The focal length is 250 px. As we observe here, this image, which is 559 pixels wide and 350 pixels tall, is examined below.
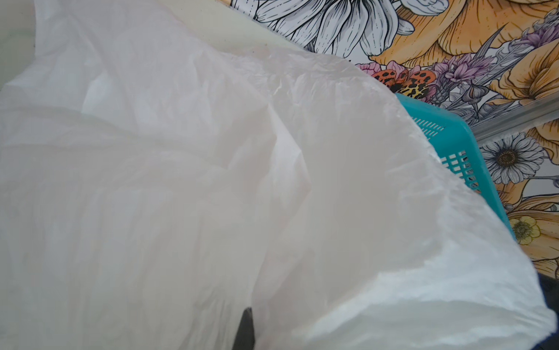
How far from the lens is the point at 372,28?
0.453 m

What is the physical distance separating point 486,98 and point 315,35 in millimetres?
437

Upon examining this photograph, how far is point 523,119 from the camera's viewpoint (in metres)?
0.637

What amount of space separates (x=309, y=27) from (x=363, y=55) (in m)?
0.125

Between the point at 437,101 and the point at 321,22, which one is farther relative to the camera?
the point at 437,101

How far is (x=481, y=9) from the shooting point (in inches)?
16.96

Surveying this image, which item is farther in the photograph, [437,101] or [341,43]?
[437,101]

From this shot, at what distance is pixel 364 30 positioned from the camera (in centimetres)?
45.6

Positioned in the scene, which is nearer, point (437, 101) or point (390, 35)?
point (390, 35)

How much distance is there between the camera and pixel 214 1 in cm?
38.6

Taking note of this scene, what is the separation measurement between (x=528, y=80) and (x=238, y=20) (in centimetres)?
60.4

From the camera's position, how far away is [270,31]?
0.432 meters

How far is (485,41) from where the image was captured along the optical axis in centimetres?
48.4

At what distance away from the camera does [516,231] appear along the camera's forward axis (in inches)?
24.42

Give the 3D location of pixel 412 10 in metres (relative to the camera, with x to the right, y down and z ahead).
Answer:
(0.212, -0.249, 0.429)

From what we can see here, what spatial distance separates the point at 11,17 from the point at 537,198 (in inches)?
36.71

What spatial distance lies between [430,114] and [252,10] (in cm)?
32.5

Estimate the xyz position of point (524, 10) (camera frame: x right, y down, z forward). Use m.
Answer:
(0.385, -0.242, 0.434)

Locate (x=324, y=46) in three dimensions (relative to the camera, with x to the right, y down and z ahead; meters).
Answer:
(0.082, -0.225, 0.482)

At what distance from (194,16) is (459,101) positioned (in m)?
0.605

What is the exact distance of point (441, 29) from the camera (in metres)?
0.460
